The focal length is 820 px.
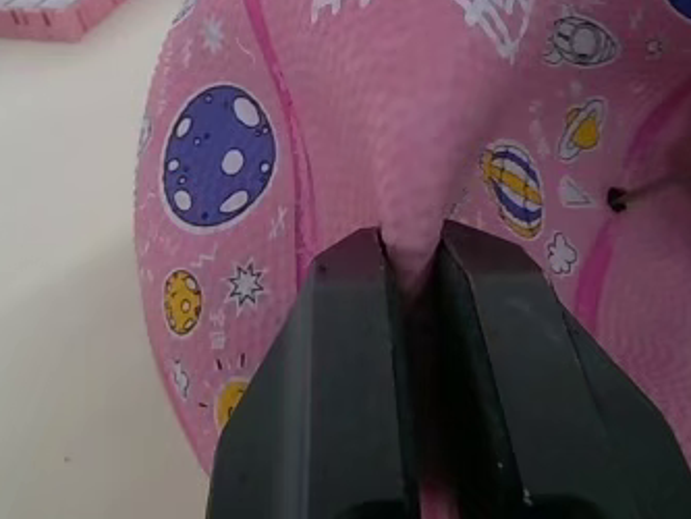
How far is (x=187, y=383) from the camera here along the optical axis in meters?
0.141

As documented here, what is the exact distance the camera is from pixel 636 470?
64 millimetres

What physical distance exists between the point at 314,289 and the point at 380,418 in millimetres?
17

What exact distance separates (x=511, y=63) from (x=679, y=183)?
8.5 centimetres

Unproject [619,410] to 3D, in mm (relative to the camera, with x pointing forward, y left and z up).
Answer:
(68, -22, -12)

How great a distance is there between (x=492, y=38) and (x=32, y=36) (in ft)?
1.410

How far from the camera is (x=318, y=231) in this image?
11.0cm

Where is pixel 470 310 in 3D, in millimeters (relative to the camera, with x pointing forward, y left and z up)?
(75, -11, -4)

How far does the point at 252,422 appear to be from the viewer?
0.068 metres

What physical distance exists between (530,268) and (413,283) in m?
0.013

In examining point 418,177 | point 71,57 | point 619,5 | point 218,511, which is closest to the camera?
point 218,511

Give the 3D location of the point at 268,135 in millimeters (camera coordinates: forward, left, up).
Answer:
(121, 12, 19)

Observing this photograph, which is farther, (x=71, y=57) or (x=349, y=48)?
(x=71, y=57)

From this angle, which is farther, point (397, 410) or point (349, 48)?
point (349, 48)

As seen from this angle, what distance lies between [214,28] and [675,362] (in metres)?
0.100

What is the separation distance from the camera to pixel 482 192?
14.0cm

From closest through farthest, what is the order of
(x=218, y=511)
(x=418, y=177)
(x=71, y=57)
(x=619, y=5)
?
(x=218, y=511)
(x=418, y=177)
(x=619, y=5)
(x=71, y=57)

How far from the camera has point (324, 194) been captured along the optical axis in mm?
108

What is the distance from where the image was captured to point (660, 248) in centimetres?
16.3

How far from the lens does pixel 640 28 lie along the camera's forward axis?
166 mm

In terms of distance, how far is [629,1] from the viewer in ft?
0.540

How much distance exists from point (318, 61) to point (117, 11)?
404mm
